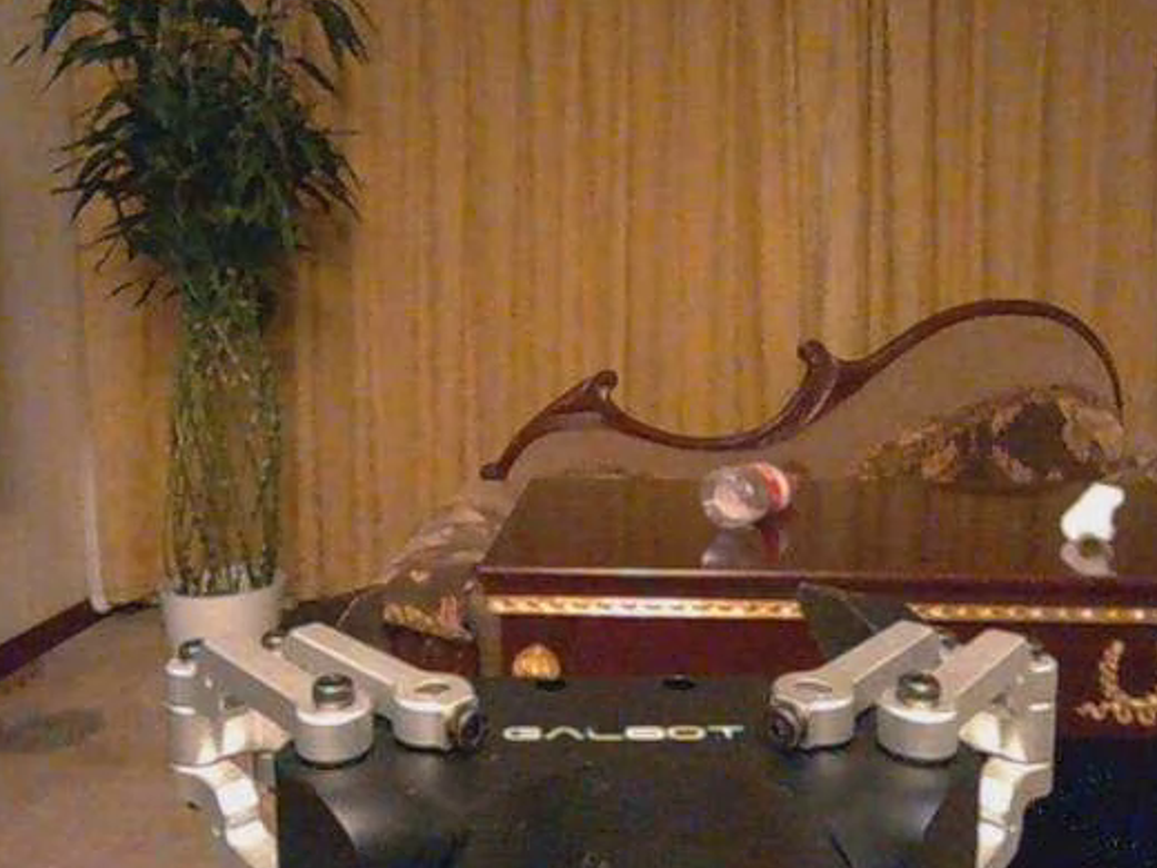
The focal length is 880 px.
Would you say the bottle near (737, 492) or the potted plant is farther from the camera? Return JSON. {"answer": "potted plant"}
Measure the width of the bottle near (737, 492) from the image. [m] Return JSON. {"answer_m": 0.07}
What's the depth to the white pot (m)? Return JSON. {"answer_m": 2.29}
